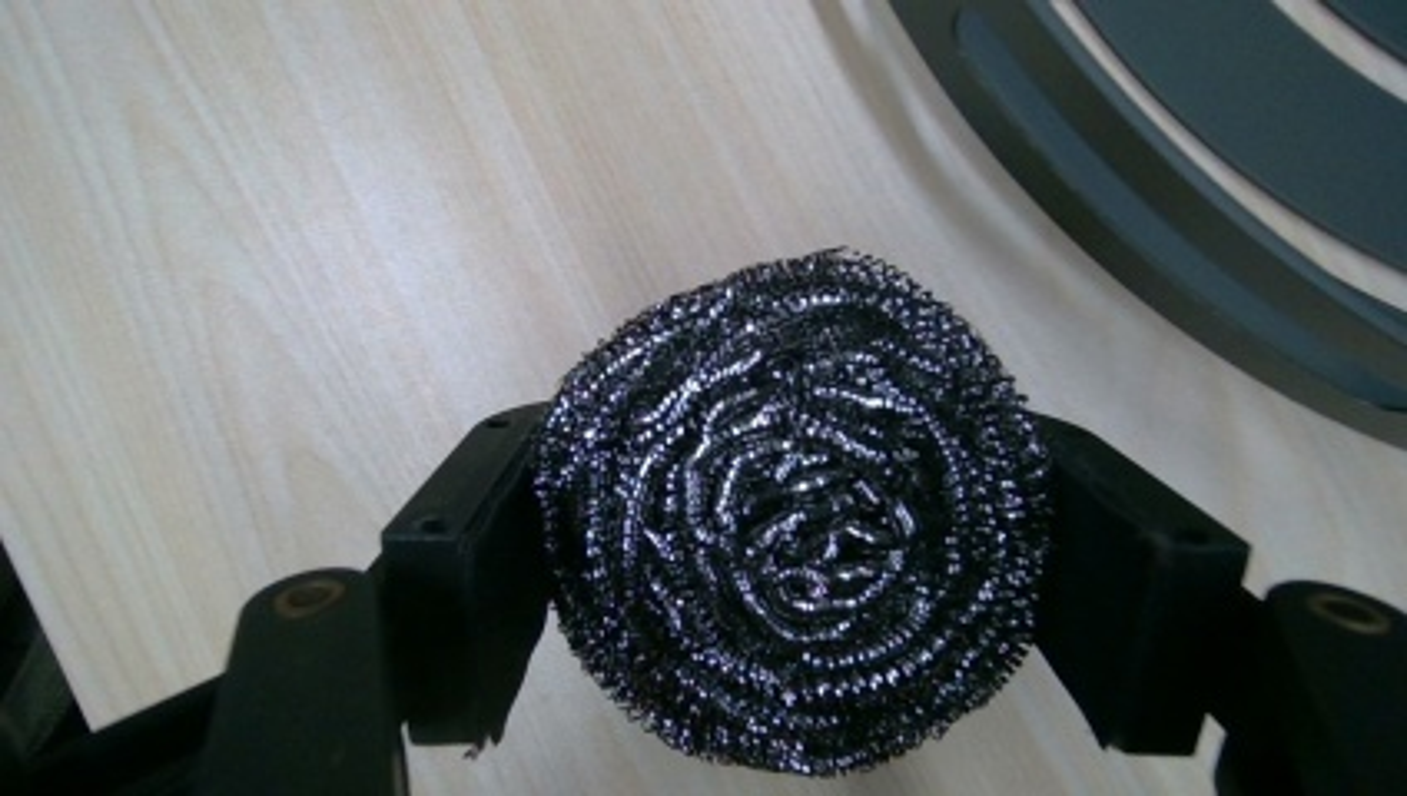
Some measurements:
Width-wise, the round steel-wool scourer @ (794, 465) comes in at 5.6 centimetres.
